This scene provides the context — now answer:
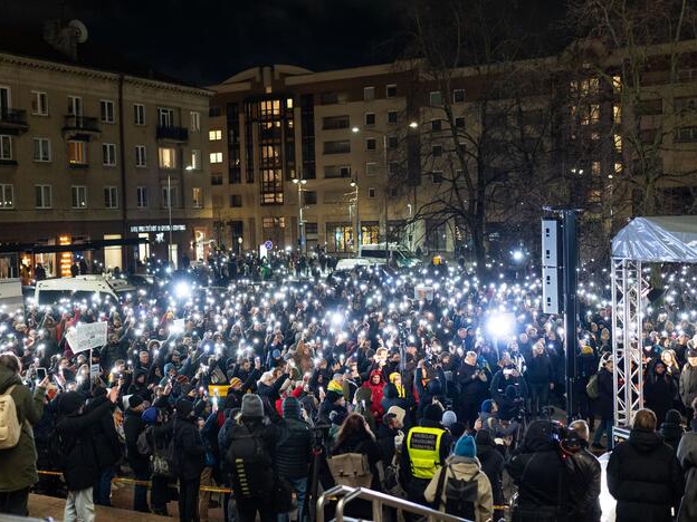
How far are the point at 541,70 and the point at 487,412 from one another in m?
17.0

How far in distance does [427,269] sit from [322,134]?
40067 mm

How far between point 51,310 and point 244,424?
1729 cm

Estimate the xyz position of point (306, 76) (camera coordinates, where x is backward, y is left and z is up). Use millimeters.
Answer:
(-74036, 3982, 17549)

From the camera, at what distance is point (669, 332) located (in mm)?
16236

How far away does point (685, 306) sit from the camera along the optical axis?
22.7 m

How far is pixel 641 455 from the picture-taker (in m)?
6.47

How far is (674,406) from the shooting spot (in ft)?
42.9

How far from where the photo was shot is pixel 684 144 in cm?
4862

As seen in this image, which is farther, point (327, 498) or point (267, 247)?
point (267, 247)

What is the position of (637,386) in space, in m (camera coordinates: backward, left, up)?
(-13.12, -4.84, -2.11)

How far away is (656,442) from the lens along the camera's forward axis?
21.1ft

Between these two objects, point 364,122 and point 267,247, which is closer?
point 267,247

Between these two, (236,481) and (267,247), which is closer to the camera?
(236,481)

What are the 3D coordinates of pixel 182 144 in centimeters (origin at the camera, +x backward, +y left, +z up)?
(-5504, 1172, 825)

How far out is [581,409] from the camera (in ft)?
45.5

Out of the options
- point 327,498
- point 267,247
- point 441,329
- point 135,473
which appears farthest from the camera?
point 267,247

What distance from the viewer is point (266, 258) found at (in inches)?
1767

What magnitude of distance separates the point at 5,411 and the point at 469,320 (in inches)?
562

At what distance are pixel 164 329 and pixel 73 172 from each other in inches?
1269

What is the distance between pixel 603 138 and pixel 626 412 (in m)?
13.1

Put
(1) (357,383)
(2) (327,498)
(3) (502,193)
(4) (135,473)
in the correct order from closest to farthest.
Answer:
(2) (327,498) → (4) (135,473) → (1) (357,383) → (3) (502,193)

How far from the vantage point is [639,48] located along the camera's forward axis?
74.4ft
